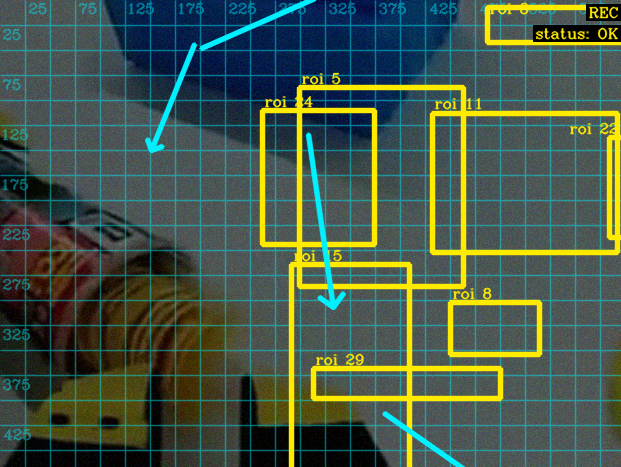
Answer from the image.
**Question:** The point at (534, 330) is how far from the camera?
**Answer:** 19.2 centimetres.

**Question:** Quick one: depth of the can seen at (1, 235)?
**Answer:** 15.3 centimetres.

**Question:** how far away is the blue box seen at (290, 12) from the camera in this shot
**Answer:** 23.0 centimetres.

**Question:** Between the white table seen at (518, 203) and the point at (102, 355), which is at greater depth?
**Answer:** The white table seen at (518, 203).

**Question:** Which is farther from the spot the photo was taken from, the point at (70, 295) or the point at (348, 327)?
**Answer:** The point at (348, 327).

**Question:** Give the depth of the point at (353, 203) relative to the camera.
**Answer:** 24.5 centimetres.

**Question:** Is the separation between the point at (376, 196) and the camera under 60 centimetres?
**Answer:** Yes.

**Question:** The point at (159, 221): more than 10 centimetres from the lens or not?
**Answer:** Yes.

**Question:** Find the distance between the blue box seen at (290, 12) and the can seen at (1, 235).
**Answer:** 17.5 centimetres.

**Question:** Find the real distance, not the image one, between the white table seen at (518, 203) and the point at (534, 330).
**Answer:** 7.1 centimetres.

